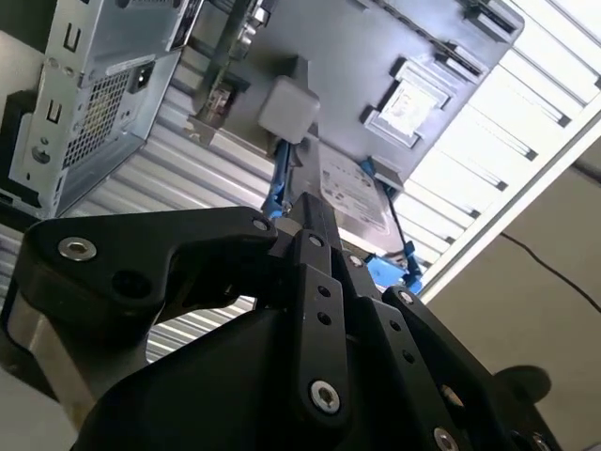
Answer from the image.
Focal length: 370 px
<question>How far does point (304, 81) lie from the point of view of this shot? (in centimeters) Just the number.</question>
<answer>23.2</answer>
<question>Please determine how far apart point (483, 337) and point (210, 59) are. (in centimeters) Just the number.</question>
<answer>175.5</answer>
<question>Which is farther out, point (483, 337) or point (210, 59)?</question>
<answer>point (483, 337)</answer>
